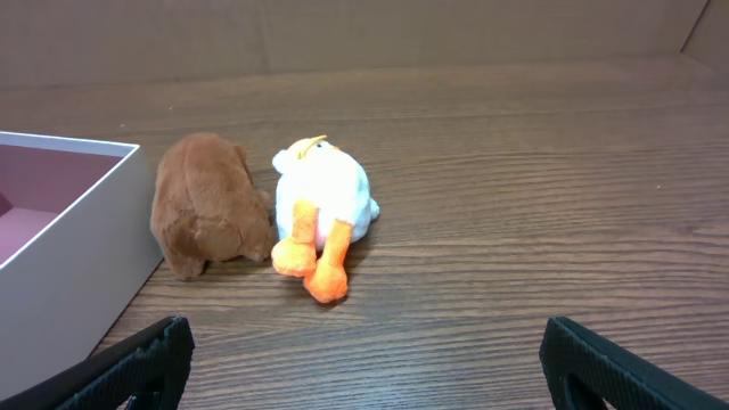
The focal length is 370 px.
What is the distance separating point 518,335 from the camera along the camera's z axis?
0.244m

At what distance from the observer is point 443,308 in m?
0.261

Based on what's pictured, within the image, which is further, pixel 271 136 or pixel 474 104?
pixel 474 104

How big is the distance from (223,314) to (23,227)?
0.234 m

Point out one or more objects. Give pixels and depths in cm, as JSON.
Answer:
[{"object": "duck", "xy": [325, 199], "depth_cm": 26.6}]

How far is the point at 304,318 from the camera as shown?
260 mm

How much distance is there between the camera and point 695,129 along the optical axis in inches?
16.53

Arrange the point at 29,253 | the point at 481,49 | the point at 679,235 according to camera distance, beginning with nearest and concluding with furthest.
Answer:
1. the point at 29,253
2. the point at 679,235
3. the point at 481,49

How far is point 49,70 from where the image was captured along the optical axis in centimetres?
56.6

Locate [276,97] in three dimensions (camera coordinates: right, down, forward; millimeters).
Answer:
(-120, -150, 520)

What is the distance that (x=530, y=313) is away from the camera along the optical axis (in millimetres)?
256

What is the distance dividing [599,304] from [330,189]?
8.14 inches

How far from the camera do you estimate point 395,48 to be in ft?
1.860

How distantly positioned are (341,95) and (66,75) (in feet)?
1.442

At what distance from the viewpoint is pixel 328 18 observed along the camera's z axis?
1.752 ft

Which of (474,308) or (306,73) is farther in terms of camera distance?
(306,73)

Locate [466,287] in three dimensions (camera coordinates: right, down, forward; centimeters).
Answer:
(7.8, 6.2, 27.4)

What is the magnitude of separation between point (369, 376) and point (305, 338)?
50 mm
